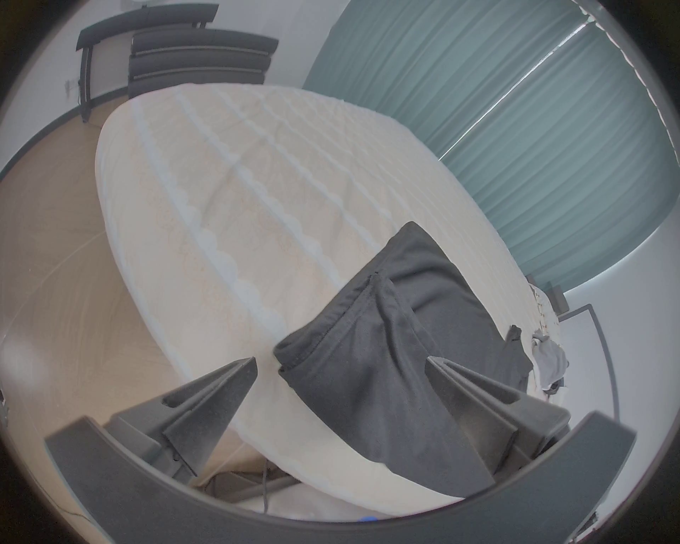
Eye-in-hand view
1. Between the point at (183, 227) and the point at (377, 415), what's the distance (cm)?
22.7 centimeters.
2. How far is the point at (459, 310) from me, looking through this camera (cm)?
25.8 centimeters.
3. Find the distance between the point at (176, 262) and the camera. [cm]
11.3 centimeters.
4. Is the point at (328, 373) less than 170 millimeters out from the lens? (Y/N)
Y.
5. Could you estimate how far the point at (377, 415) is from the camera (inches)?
5.1 inches.
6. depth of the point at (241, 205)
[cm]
16.0 centimeters.
